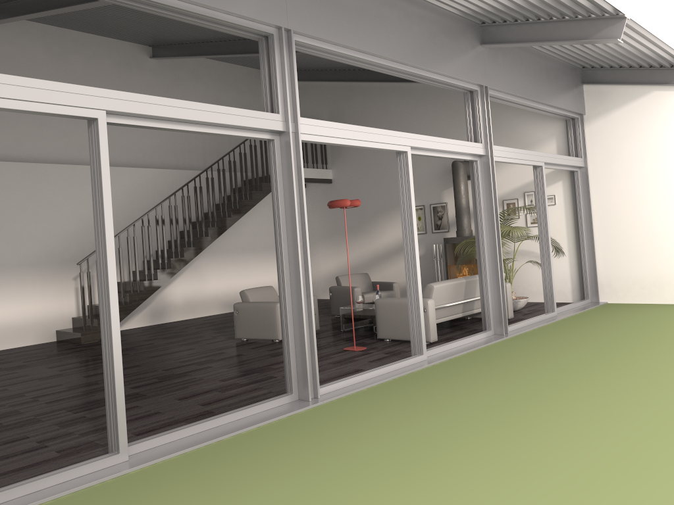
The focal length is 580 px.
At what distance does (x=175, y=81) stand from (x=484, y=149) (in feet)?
27.2

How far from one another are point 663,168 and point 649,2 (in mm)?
2507

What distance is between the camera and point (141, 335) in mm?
9742

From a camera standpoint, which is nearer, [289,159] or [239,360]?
[289,159]

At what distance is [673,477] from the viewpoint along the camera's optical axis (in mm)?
2867

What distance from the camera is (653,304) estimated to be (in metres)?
8.87

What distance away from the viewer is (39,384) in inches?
246

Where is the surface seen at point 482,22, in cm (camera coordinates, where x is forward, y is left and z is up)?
(711, -177, 253)

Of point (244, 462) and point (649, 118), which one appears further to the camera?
point (649, 118)

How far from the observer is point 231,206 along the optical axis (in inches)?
465

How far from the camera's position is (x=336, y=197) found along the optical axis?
13409 millimetres

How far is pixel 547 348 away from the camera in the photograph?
6.16 metres

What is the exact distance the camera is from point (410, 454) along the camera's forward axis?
343cm

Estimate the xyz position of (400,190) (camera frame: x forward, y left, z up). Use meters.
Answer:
(6.06, -0.66, 0.41)

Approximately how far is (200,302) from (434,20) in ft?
25.2

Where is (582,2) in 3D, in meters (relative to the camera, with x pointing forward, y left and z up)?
(5.75, -2.42, 2.24)

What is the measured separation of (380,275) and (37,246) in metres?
6.64

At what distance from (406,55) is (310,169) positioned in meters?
7.14

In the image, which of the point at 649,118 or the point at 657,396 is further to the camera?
the point at 649,118

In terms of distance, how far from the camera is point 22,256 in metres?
9.51

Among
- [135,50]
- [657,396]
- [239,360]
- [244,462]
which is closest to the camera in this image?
[244,462]

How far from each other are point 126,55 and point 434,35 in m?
8.08

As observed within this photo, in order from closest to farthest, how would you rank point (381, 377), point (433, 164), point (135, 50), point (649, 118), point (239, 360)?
point (381, 377) → point (239, 360) → point (649, 118) → point (433, 164) → point (135, 50)
